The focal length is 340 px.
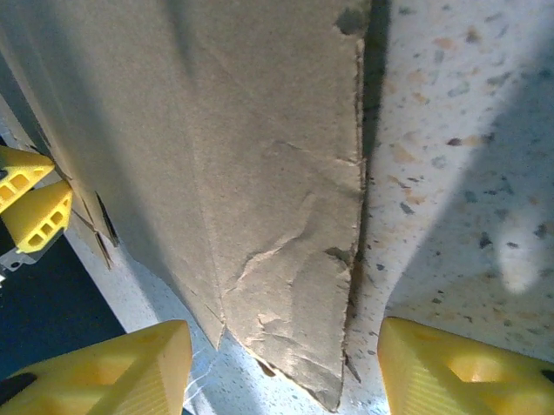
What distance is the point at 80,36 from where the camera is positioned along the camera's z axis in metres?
0.136

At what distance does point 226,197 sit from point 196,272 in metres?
0.068

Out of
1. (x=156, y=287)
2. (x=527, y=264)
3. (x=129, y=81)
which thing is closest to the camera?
(x=527, y=264)

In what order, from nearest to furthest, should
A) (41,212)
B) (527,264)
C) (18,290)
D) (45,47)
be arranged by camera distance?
(527,264)
(45,47)
(41,212)
(18,290)

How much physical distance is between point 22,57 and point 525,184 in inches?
10.81

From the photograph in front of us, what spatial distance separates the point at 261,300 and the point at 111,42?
108 mm

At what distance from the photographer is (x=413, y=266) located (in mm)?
75

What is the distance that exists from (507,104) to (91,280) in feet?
2.075

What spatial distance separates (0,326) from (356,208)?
0.611 metres

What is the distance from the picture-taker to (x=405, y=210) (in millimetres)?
70

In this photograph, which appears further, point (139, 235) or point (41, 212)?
point (41, 212)

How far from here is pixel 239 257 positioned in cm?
12.8

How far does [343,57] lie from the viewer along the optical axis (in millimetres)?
62

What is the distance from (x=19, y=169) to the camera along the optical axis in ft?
0.779

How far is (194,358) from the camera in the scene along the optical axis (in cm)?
27.3

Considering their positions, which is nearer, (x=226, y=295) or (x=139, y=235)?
(x=226, y=295)

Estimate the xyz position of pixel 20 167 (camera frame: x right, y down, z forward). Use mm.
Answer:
(-180, -28, 238)

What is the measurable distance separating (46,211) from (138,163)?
0.172 meters

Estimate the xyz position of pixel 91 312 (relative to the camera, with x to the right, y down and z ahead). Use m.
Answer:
(-0.304, 0.172, 0.552)

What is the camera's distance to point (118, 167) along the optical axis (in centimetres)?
17.9

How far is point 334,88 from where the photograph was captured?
6.6 centimetres

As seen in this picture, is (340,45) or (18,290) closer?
(340,45)

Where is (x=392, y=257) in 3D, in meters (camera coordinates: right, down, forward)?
(0.027, 0.011, 0.078)
